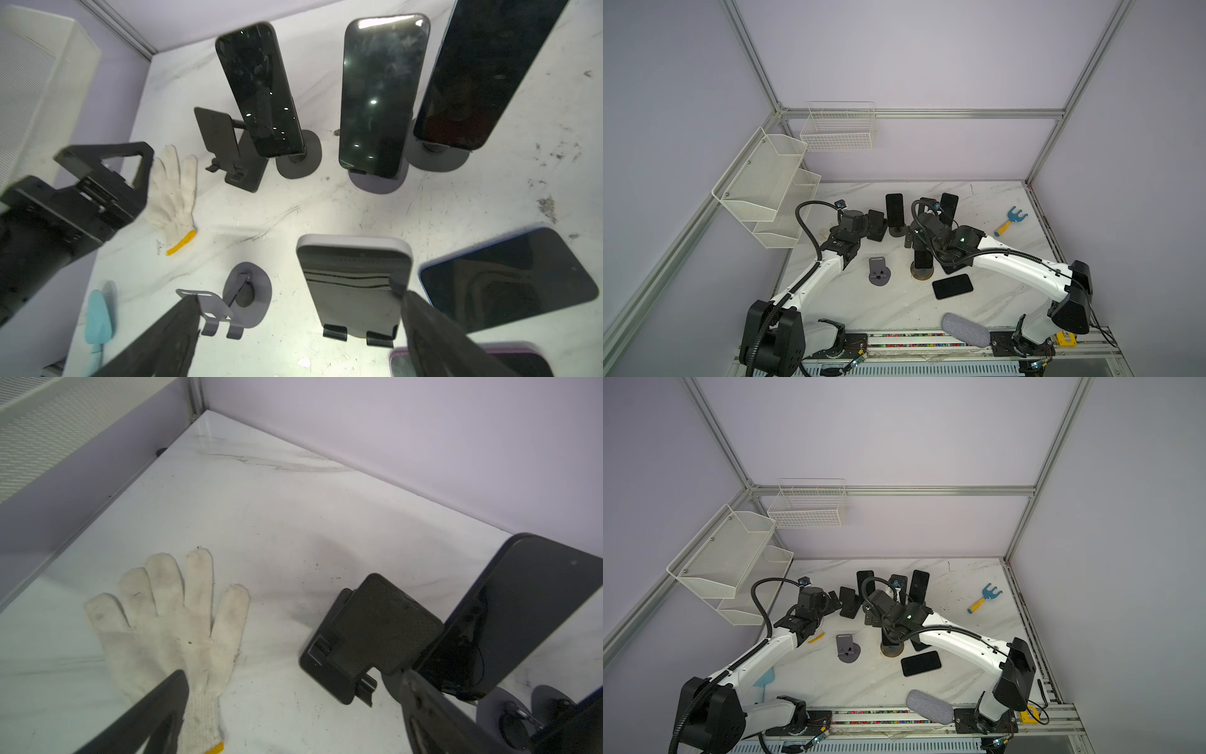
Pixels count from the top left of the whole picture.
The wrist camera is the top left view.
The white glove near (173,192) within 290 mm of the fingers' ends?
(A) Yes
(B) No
B

